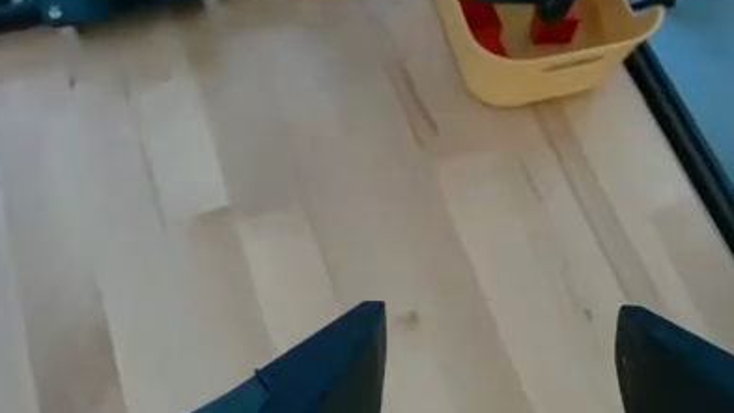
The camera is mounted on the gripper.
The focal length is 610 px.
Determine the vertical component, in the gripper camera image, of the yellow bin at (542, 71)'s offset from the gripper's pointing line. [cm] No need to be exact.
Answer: 1 centimeter up
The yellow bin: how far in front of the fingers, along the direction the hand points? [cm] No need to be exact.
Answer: 34 centimeters
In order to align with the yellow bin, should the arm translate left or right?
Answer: Right
